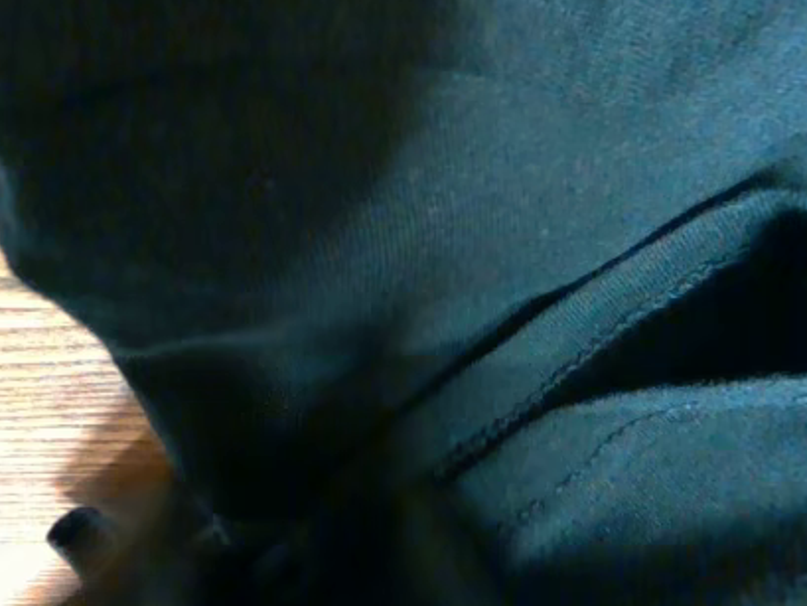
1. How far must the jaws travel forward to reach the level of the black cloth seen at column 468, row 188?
0.012 metres.
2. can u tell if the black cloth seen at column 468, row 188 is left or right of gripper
Right.
